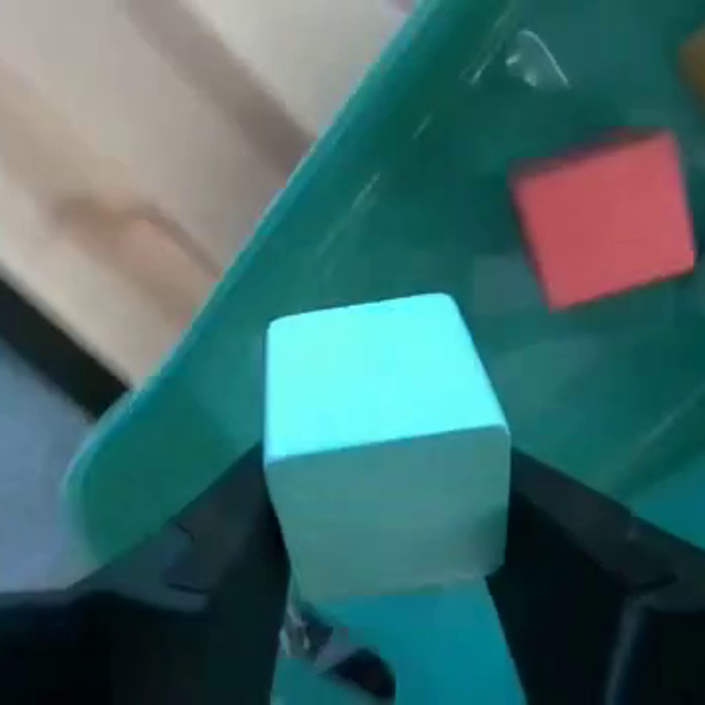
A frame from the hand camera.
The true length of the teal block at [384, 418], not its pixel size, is 3.9 cm.
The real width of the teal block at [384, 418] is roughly 2.8 cm.
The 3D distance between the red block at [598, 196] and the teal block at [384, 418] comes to 7.8 cm.
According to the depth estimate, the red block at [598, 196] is 12.4 cm from the camera.
